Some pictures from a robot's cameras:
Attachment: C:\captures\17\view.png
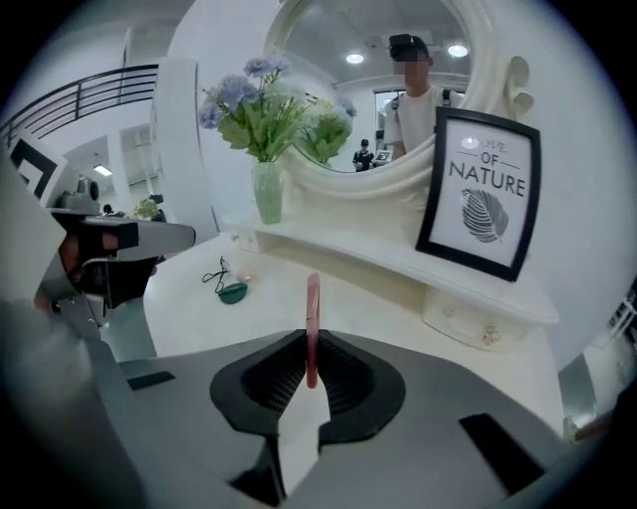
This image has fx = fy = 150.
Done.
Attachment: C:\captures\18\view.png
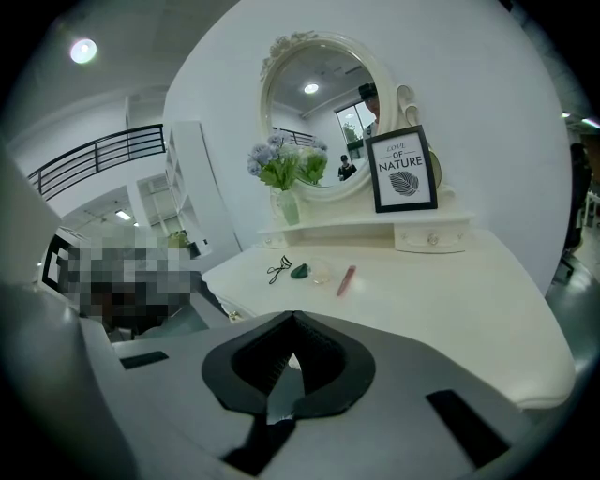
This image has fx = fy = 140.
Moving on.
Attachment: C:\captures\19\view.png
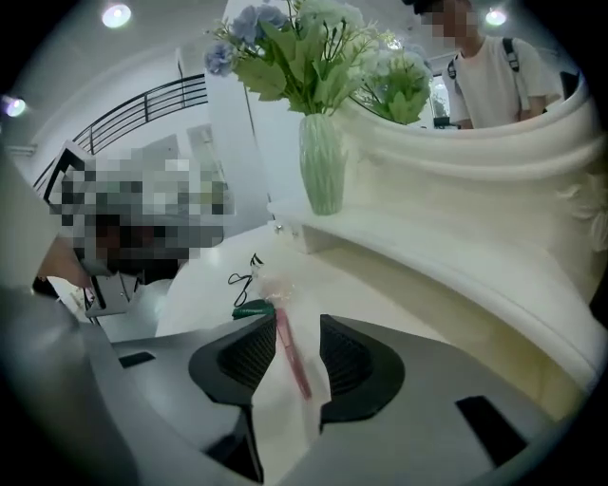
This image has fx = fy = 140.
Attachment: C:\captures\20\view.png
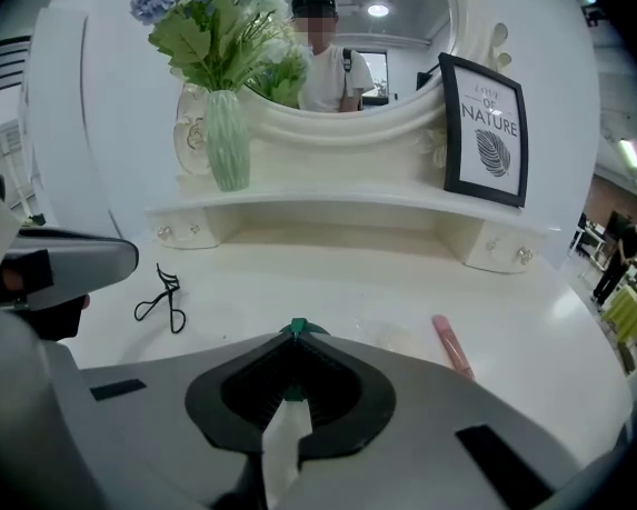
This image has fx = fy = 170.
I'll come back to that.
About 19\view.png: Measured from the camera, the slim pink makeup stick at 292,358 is 11.6 cm away.
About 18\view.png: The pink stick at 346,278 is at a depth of 28.0 cm.
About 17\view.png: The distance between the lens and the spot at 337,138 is 34.6 cm.
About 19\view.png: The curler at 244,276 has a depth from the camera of 24.8 cm.
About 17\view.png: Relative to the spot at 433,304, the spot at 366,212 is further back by 11.3 cm.
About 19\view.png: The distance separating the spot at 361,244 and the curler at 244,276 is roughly 20.9 cm.
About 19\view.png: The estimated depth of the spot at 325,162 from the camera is 14.9 cm.
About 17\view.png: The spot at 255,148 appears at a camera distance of 23.8 cm.
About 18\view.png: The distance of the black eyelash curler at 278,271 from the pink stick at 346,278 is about 20.0 cm.
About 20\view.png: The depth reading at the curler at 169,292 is 15.1 cm.
